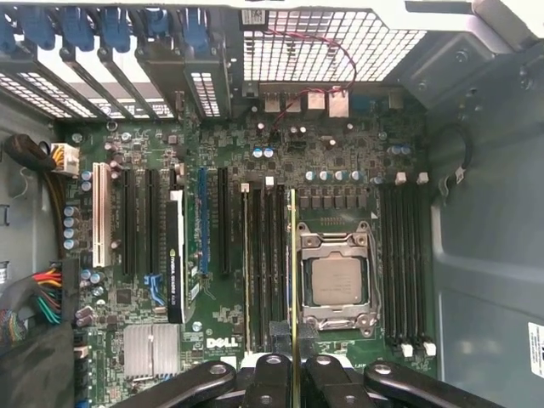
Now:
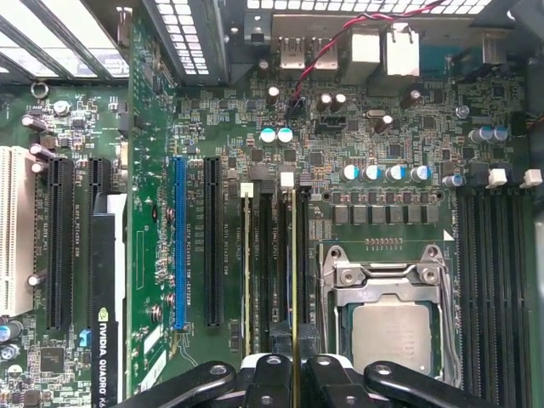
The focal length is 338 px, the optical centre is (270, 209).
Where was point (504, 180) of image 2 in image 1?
[404, 180]
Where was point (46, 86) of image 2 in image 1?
[116, 123]
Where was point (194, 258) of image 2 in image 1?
[211, 231]
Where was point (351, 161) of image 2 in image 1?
[311, 169]
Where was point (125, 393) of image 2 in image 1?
[184, 294]
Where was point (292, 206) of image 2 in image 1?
[273, 197]
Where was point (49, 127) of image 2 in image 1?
[118, 150]
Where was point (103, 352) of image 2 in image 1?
[172, 272]
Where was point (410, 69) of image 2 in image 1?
[343, 113]
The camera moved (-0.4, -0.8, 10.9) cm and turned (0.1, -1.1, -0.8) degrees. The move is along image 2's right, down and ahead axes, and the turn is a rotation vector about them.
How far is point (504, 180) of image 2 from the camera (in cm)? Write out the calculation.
Same point in image 1: (404, 180)
Lens distortion: small
Without the rotation = (404, 180) rotated by (-0.1, 1.1, 0.8) degrees = (412, 182)
Shift in x = 412 - 504 = -92 px
Pixels from centre = 412 - 270 = 142 px
Depth = (focal length × move right - pixels from centre × move ahead) / shift = (338 × (-0.4) - 142 × 10.9) / (-92) = (-135.2 - 1547.8) / (-92) = -1683 / (-92) = 18.3 cm
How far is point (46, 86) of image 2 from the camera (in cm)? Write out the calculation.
Same point in image 1: (116, 123)
Lens distortion: small
Without the rotation = (116, 123) rotated by (-0.1, 1.1, 0.8) degrees = (125, 122)
Shift in x = 125 - 46 = 79 px
Pixels from centre = 125 - 270 = -145 px
Depth = (focal length × move right - pixels from centre × move ahead) / shift = (338 × (-0.4) - (-145) × 10.9) / 79 = (-135.2 - (-1580.5)) / 79 = 1445.3 / 79 = 18.3 cm
